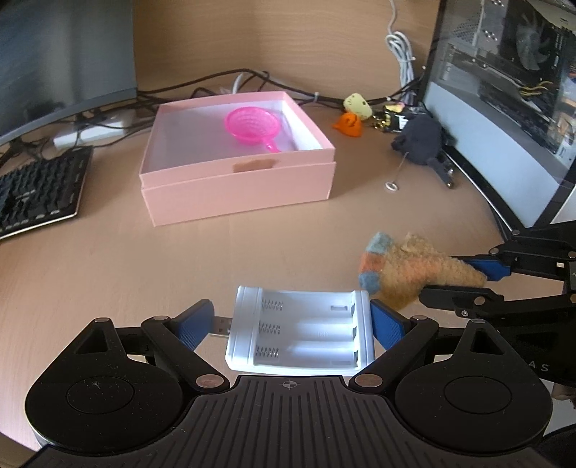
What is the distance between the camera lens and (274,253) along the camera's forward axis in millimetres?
254

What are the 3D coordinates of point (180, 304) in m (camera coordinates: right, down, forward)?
(-0.091, 0.055, 0.209)

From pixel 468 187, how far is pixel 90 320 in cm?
53.5

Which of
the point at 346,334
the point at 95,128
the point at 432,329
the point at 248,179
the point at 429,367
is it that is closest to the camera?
the point at 429,367

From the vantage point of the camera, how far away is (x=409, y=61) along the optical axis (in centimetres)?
41.7

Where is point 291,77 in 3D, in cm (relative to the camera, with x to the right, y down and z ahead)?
(0.5, -31.1, 45.6)

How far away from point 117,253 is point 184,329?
188mm

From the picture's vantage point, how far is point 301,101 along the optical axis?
1.555 ft

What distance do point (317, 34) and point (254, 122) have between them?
234 mm

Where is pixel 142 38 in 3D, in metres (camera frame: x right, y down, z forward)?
(-0.266, -0.364, 0.333)

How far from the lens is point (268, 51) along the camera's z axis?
0.412 m

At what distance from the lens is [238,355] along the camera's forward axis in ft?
0.385

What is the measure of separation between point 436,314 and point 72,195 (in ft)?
1.422

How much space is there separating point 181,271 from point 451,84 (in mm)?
582

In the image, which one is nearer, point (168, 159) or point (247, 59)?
point (168, 159)

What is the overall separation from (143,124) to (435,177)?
0.523 metres

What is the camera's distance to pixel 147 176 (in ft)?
0.717

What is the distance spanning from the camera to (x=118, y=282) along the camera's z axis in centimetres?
21.6

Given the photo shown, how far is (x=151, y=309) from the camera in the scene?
8.00 inches

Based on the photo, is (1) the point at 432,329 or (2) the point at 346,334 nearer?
(1) the point at 432,329

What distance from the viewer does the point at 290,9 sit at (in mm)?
353

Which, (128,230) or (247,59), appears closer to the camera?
(128,230)

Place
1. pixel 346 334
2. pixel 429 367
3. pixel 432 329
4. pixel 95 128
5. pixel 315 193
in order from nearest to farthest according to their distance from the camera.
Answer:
1. pixel 429 367
2. pixel 432 329
3. pixel 346 334
4. pixel 315 193
5. pixel 95 128
